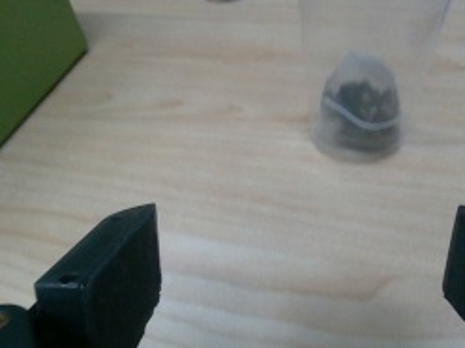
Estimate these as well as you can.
The physical width of the tea bag at (357,126) comes out to 3 centimetres.
From the viewpoint of this photo, the tea bag at (357,126) is 18 centimetres away.
